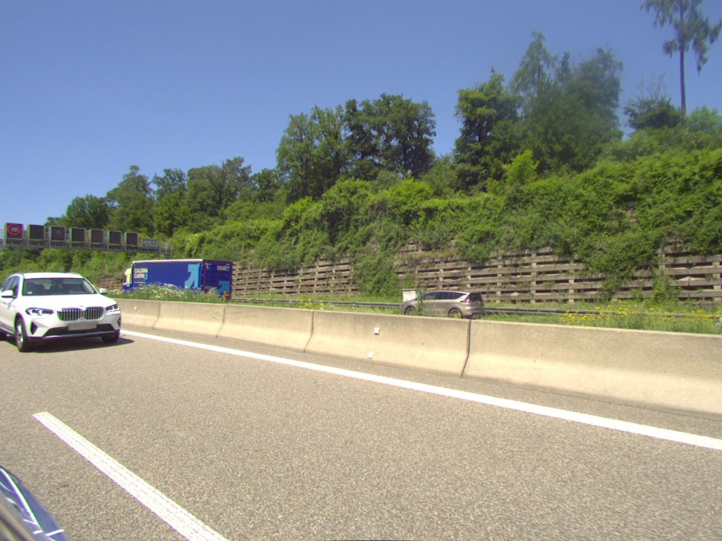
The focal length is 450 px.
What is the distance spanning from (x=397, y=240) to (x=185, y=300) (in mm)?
25987

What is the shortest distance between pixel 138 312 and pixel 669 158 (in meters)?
28.1

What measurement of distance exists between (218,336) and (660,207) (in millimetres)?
24945

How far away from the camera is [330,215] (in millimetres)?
43098

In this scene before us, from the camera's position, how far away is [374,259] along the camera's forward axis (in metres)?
39.3

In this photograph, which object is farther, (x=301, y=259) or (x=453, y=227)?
(x=301, y=259)

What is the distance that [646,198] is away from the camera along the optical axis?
83.3 feet

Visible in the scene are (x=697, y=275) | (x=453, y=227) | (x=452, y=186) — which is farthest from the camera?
(x=452, y=186)

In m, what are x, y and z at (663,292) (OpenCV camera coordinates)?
(16.33, 1.14, 23.76)

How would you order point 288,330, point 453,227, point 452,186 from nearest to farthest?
point 288,330 → point 453,227 → point 452,186

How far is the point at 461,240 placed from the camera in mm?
33278

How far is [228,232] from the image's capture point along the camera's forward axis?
56357 mm

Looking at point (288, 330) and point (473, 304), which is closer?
point (288, 330)

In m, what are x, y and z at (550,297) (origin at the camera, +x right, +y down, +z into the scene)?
(11.91, 1.68, 27.95)

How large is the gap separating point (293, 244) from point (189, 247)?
71.5 ft

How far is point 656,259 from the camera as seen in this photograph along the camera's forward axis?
24347mm

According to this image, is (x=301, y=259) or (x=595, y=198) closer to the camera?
(x=595, y=198)

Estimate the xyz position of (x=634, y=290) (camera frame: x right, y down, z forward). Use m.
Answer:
(15.29, 1.07, 24.73)

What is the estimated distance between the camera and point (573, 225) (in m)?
28.2

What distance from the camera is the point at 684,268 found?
23.4 meters

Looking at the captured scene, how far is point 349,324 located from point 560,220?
24.6 meters

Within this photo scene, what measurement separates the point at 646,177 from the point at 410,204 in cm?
1680

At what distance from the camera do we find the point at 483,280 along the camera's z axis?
31.4 meters
